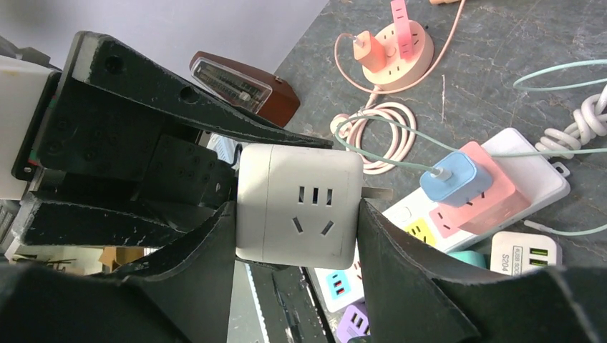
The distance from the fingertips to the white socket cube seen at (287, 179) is 1.9cm.
